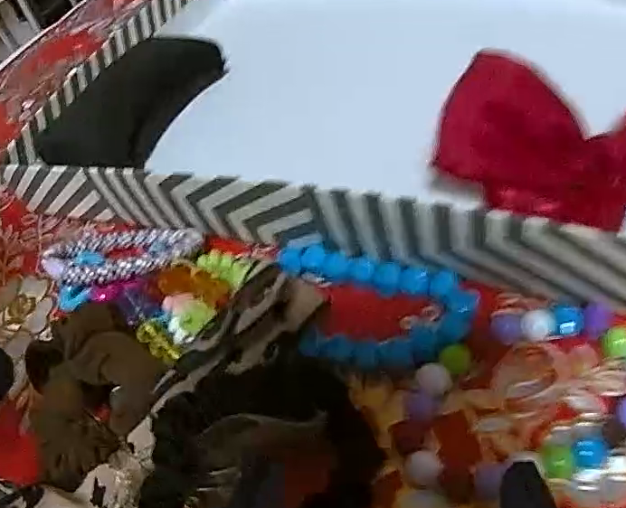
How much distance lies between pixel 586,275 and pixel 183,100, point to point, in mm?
About 221 millimeters.
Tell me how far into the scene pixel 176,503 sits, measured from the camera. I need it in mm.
About 130 millimeters.
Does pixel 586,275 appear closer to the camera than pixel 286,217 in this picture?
Yes.
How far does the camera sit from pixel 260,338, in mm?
About 151 millimeters.
